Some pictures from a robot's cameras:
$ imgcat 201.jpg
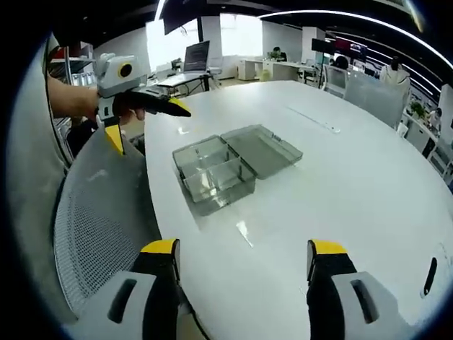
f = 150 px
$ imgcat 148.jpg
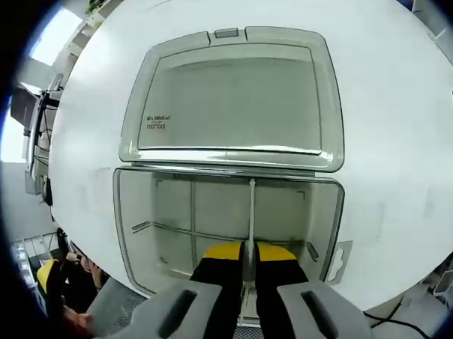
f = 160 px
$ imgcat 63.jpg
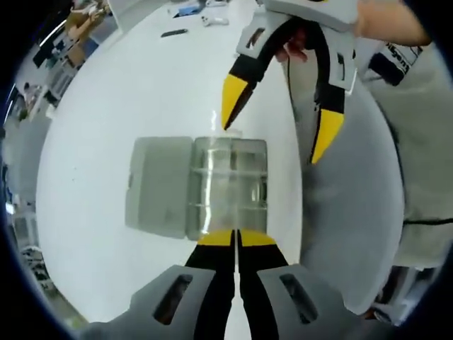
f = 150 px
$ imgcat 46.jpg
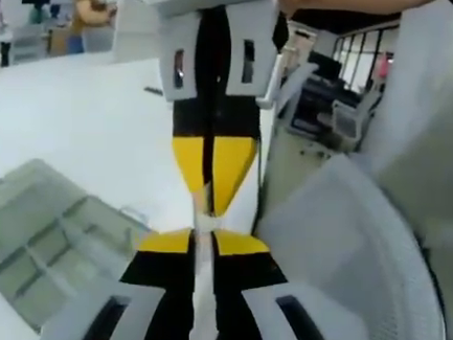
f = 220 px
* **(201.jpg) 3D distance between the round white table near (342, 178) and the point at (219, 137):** 309 mm.
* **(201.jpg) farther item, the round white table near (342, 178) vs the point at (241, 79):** The point at (241, 79).
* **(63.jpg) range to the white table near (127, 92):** 320 mm.
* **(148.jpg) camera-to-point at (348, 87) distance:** 107 mm.
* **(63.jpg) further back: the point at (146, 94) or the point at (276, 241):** The point at (146, 94).
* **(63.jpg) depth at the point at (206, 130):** 289 mm.
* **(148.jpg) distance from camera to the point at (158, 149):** 115 mm.
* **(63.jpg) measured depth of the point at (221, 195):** 257 mm.
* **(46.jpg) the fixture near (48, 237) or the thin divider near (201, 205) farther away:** The fixture.
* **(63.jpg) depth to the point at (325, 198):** 259 mm.
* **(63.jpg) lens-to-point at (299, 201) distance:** 258 mm.
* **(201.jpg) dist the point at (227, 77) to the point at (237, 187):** 5043 mm.
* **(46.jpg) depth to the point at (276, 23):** 104 mm.
